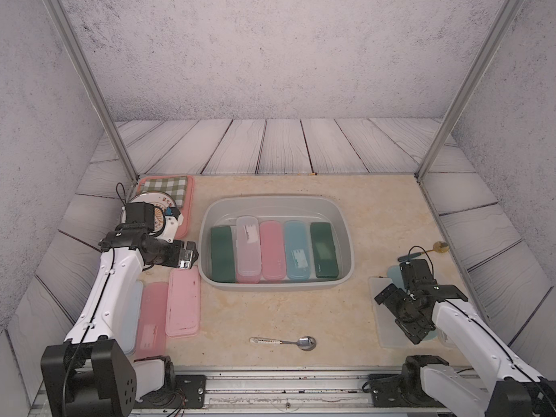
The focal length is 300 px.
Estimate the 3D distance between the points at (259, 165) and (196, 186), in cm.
26.6
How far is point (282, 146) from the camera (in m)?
1.168
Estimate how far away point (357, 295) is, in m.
0.917
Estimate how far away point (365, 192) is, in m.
1.186
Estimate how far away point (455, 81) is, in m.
0.967
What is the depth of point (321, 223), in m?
1.060
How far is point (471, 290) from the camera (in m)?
0.965
